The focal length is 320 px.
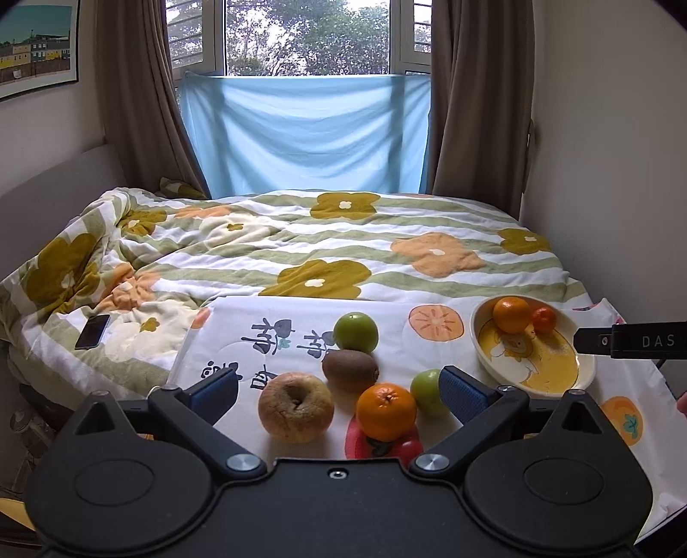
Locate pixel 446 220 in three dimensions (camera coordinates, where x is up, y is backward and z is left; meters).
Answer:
(0.299, -1.169, -0.419)

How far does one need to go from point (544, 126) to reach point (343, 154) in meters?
1.043

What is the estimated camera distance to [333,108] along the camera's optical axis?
142.7 cm

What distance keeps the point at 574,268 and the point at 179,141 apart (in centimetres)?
196.5

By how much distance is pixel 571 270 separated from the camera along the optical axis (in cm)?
106.4

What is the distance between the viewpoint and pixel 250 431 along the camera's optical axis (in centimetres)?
31.2

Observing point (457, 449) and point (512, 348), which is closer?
point (457, 449)

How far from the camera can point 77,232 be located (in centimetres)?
72.4

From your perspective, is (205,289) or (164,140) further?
(164,140)

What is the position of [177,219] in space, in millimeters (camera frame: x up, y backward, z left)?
(311, -1139, 641)

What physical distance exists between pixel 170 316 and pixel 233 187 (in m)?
1.139

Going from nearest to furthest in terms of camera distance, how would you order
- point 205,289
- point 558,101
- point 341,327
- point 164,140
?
point 341,327 < point 205,289 < point 558,101 < point 164,140

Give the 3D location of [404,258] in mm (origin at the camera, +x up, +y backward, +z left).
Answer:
(119, -953, -201)

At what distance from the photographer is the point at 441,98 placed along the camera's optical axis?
1270 mm

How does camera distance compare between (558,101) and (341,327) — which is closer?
(341,327)

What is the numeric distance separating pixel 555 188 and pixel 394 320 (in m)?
1.214

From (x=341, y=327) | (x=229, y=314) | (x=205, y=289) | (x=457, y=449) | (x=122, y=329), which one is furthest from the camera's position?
(x=205, y=289)

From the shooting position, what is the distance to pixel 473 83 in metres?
1.138

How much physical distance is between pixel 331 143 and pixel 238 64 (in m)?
0.685

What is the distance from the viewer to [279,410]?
271 millimetres

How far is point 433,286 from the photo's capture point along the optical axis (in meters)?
0.844

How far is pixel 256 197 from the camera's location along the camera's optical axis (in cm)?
133.5

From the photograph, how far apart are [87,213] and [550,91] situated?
189.1 centimetres
